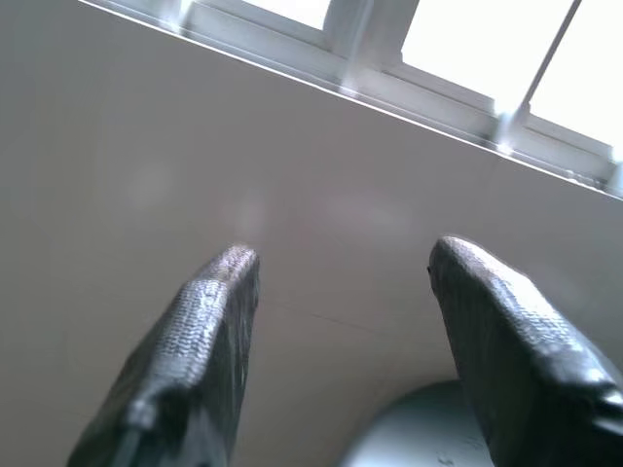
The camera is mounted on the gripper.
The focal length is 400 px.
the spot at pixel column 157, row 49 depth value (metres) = 0.341
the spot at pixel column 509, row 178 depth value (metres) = 0.403
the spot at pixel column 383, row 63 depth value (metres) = 0.440
